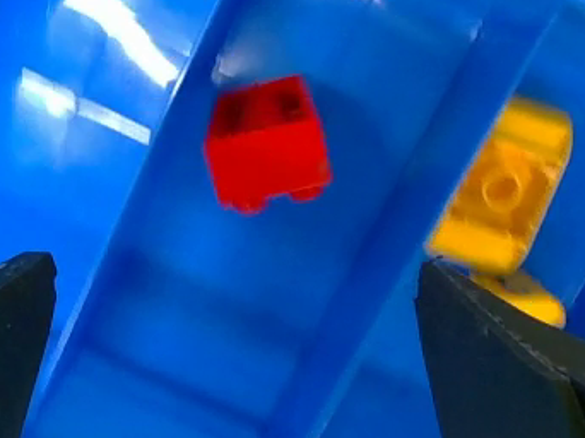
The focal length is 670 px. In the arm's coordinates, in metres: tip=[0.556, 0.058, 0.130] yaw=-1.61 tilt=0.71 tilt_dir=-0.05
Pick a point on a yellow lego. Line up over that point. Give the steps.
Yellow lego: at (488, 226)
Where the gripper would land: (236, 220)
Offset right in the picture ≈ 0.085 m
Offset up in the picture ≈ -0.006 m
Picture right, in the arm's axes = (cos(yaw), sin(yaw)) = (cos(-1.61), sin(-1.61)) = (-0.039, -0.999)
Picture up, in the arm's axes = (-sin(yaw), cos(yaw)) = (0.999, -0.039)
Move = offset right · picture right + offset up · picture up = 0.085 · (-0.039, -0.999) + (-0.006) · (0.999, -0.039) = (-0.009, -0.085) m
Target = tip + move = (0.556, 0.058) + (-0.009, -0.085) = (0.547, -0.027) m
Length of the move = √((-0.009)² + (-0.085)²) = 0.085 m
Lined up before moving (within 0.02 m)? 0.085 ≥ 0.02, so no
